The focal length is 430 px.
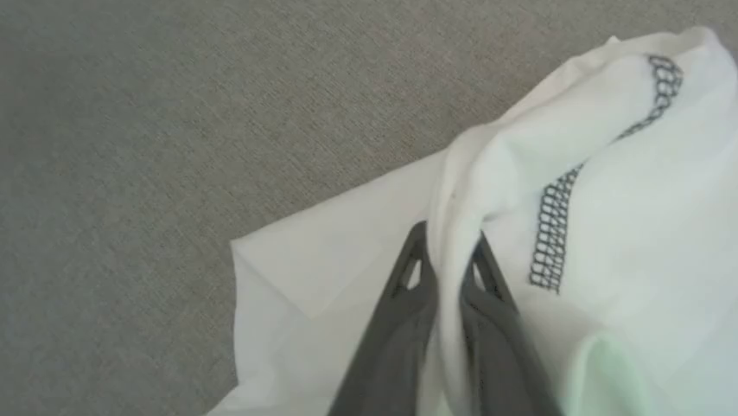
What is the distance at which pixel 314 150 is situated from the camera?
17.7 cm

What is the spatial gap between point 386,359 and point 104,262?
156 mm

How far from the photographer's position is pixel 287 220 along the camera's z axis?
0.169m

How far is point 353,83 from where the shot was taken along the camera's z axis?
0.183 m

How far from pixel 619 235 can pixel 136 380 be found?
17.6cm

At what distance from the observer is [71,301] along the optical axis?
0.595 feet

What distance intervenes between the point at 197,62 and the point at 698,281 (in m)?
0.218

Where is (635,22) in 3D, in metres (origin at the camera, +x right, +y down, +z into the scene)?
(0.120, -0.084, 0.173)

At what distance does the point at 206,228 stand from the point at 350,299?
67 mm

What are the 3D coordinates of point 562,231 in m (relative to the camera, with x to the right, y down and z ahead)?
(0.057, 0.007, 0.119)

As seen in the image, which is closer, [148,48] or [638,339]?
[638,339]

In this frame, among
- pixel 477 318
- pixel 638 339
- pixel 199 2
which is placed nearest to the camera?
pixel 477 318

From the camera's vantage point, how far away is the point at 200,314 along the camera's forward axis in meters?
0.167

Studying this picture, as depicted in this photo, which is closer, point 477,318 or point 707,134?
point 477,318

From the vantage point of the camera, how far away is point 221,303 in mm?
167

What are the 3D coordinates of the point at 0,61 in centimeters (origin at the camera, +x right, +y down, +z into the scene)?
(-18.2, -7.2, 22.4)

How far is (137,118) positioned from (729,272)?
0.780 ft

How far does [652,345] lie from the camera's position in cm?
12.2

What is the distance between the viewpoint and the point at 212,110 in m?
0.190

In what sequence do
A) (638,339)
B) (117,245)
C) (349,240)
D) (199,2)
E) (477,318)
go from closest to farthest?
(477,318)
(638,339)
(349,240)
(117,245)
(199,2)

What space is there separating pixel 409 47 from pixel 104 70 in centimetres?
14.1

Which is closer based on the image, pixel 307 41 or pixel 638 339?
pixel 638 339

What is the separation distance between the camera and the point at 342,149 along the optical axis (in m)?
0.175
